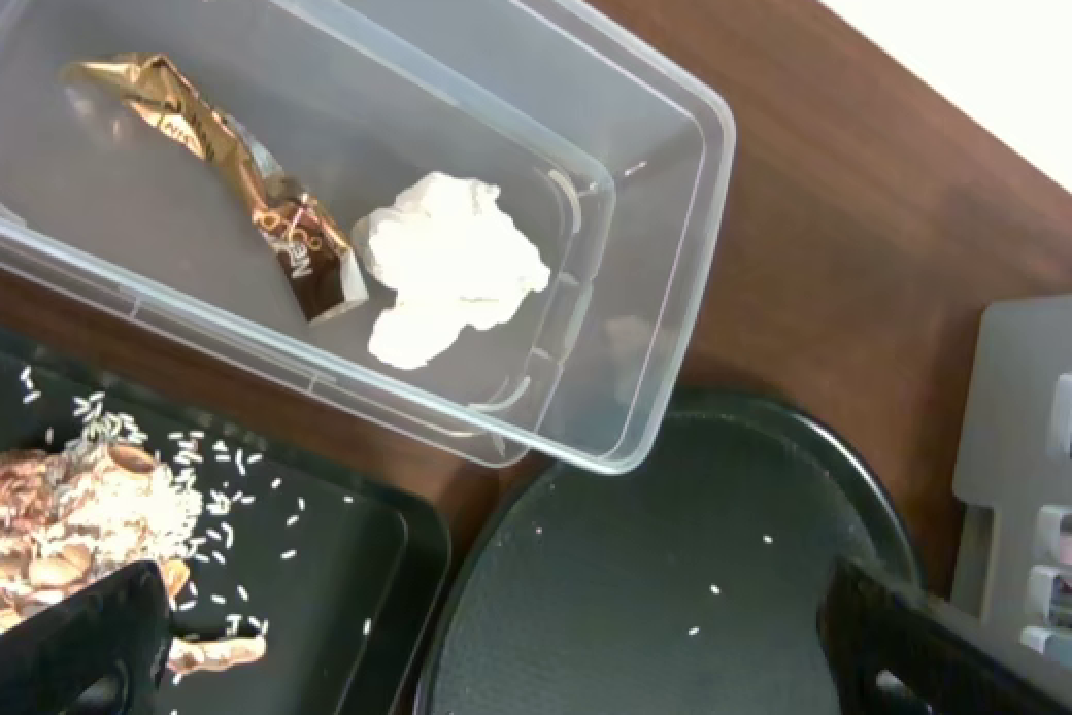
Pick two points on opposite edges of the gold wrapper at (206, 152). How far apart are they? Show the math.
Physical span ≈ 14.0 cm
Endpoints: (113, 57), (356, 304)
Span in pixels = √((356 − 113)² + (304 − 57)²) = 346 px
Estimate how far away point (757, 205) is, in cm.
46.0
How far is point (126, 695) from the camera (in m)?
0.084
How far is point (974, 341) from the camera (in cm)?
53.2
